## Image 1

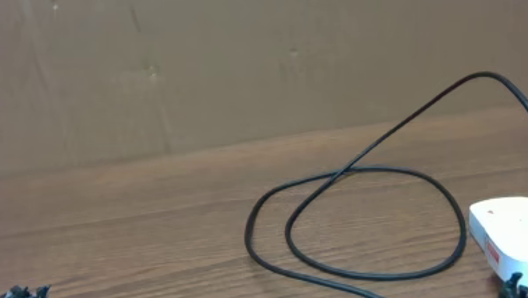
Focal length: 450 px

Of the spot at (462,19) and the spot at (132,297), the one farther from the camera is the spot at (462,19).
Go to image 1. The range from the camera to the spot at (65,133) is 64.9 centimeters.
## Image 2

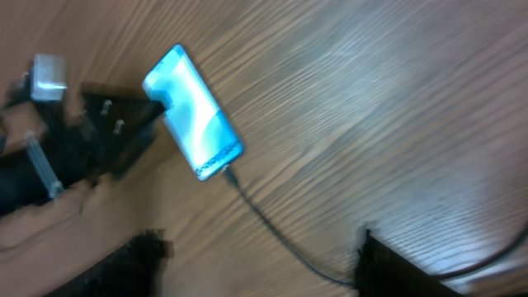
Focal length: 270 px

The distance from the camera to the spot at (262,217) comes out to 32.0 centimeters.
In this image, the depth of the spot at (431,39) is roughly 23.4 centimeters.
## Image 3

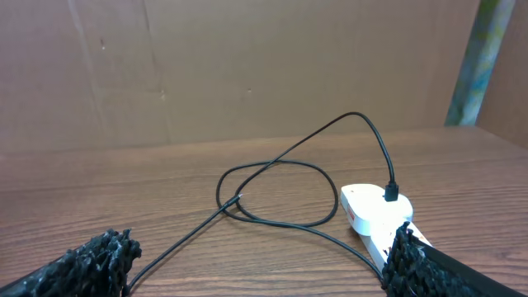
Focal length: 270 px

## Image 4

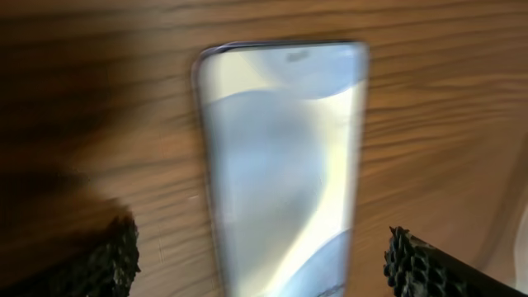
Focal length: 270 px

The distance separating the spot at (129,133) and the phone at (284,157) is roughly 6.4 centimeters.
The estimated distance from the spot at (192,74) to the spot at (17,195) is 6.3 centimeters.
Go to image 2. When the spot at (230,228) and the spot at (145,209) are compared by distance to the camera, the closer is the spot at (230,228).
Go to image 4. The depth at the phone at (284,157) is 12.3 centimeters.
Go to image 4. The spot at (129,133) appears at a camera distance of 8.7 centimeters.
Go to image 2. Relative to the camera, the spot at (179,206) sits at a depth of 36.6 centimeters.
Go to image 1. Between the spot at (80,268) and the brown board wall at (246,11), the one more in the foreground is the spot at (80,268).
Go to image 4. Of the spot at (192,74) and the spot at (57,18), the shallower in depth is the spot at (57,18).
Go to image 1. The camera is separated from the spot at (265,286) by 37.1 centimeters.
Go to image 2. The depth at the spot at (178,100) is 33.6 centimeters.
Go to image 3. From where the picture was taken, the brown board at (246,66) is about 57.2 centimeters away.
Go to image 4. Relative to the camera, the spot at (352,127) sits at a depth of 14.0 centimeters.
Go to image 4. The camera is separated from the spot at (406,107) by 16.3 centimeters.
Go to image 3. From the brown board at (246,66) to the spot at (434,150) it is 41.9 centimeters.
